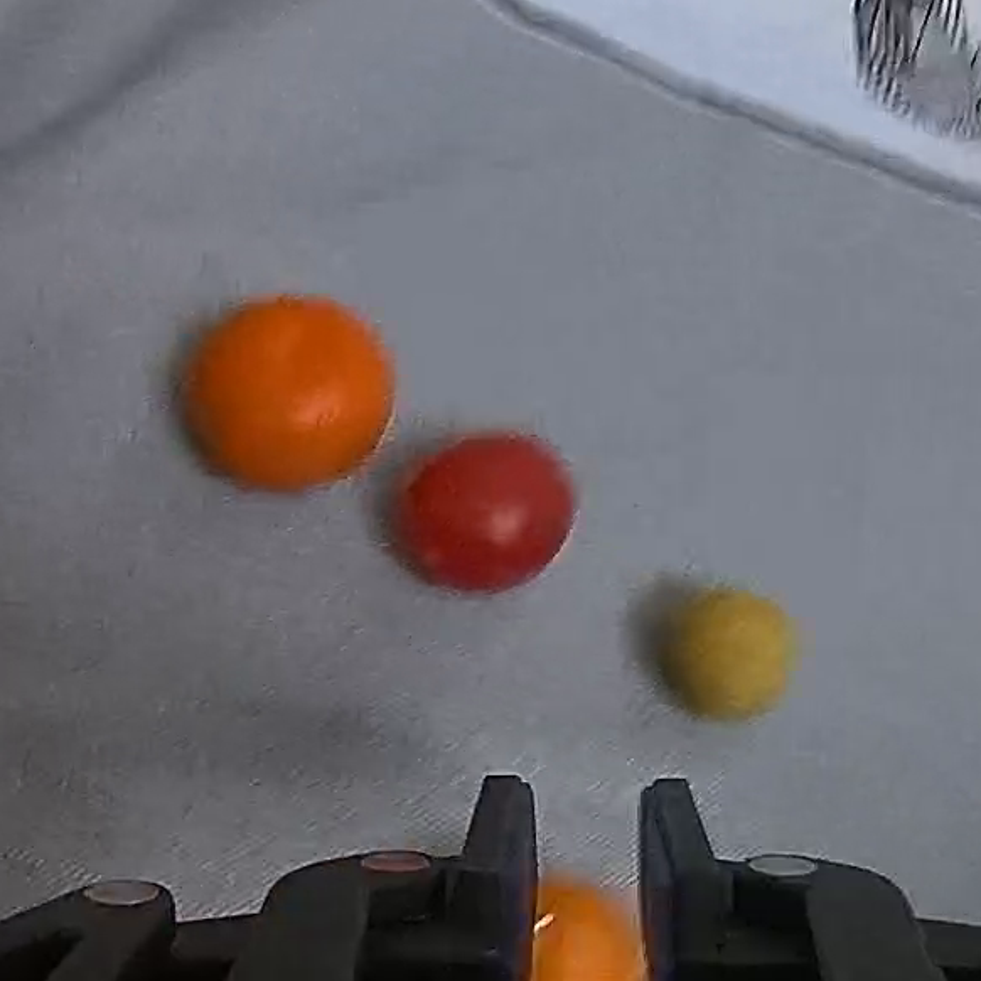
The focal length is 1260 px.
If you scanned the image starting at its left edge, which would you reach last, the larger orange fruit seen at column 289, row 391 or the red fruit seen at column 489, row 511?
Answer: the red fruit
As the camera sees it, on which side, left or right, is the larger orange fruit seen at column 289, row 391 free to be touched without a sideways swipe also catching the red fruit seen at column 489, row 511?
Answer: left
